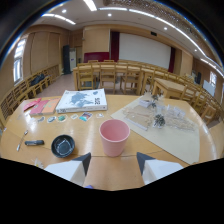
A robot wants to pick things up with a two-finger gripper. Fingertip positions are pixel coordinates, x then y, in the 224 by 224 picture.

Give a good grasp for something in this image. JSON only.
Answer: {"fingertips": [[98, 134], [130, 137]]}

